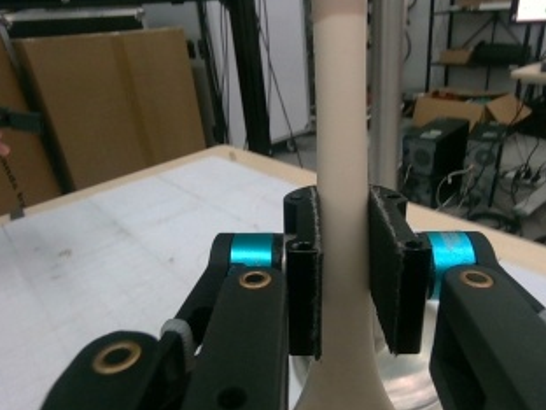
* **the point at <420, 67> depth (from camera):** 125.2 in
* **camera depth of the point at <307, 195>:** 3.6 in
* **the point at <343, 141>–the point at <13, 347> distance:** 16.6 in
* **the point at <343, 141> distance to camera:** 3.1 in
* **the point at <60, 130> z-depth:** 70.1 in
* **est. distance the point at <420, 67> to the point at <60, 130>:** 108.9 in
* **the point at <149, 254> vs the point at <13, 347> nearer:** the point at <13, 347>
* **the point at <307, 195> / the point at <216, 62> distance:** 68.4 in
